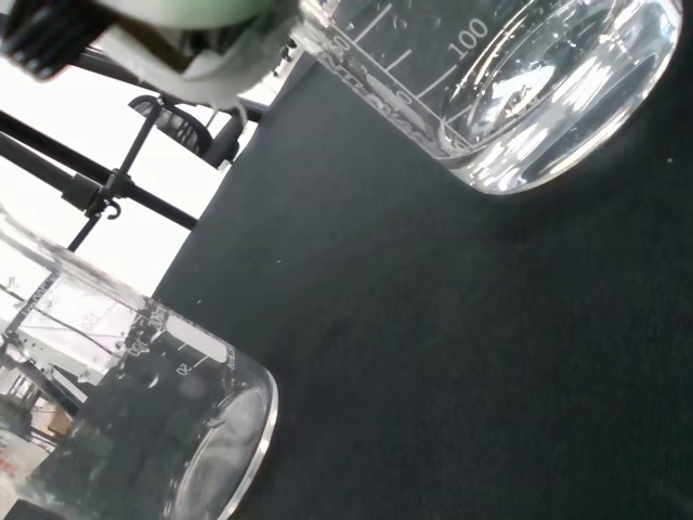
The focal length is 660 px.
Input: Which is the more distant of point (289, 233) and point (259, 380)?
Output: Point (289, 233)
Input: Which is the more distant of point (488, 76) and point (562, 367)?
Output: Point (488, 76)
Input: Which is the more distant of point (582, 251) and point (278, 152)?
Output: Point (278, 152)
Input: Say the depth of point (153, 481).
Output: 17.5 centimetres
